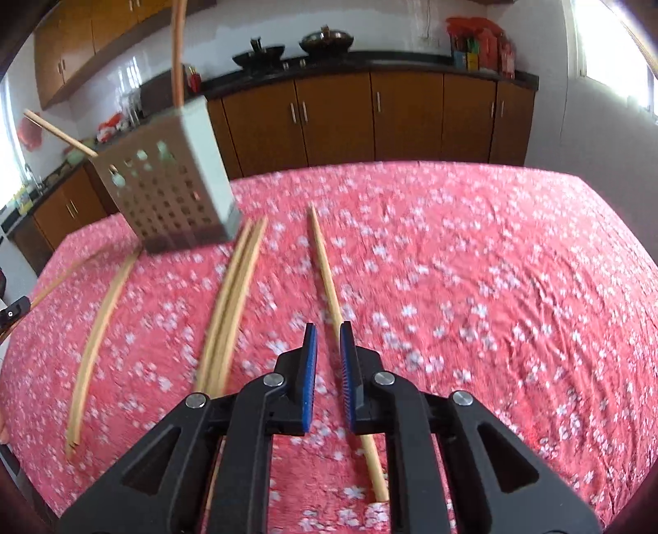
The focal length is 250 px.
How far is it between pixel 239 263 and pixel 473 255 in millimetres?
212

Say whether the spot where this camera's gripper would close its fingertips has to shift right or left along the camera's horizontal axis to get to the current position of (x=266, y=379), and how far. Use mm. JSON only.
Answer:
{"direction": "left", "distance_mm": 22}

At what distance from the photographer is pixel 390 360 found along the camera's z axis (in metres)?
0.15

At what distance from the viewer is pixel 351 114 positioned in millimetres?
1140

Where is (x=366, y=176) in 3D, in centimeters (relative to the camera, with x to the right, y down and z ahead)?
(5.0, -12.0, 31.7)

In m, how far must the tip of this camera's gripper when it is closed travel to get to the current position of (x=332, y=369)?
0.03

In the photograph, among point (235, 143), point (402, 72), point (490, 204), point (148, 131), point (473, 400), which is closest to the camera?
point (473, 400)

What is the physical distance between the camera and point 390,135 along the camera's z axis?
1.24 m

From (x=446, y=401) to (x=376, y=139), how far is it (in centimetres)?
141.6

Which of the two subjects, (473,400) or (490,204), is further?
(490,204)

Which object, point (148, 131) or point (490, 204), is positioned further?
point (490, 204)

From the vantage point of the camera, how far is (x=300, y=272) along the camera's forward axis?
208 millimetres

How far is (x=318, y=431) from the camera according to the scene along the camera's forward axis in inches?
4.76

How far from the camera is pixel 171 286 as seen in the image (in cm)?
21.4

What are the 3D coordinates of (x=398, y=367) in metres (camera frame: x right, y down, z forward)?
(0.043, 0.061, 0.143)

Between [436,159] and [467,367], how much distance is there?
1520 millimetres

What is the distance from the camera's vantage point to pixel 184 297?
0.660 ft

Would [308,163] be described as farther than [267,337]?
Yes

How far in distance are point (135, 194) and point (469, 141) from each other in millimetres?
1645

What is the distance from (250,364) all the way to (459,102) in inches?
61.74

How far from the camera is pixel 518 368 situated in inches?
4.88

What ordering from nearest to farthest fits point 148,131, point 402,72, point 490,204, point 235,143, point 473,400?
1. point 473,400
2. point 148,131
3. point 490,204
4. point 402,72
5. point 235,143

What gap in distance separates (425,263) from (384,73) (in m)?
1.26

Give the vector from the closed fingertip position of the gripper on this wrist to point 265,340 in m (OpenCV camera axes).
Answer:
(-0.044, 0.014, 0.037)

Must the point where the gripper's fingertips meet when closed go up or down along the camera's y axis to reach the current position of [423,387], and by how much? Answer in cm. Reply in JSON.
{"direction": "down", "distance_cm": 3.5}

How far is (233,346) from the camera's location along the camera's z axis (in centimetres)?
16.4

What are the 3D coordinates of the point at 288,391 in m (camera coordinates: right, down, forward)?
(-0.013, 0.041, 0.076)
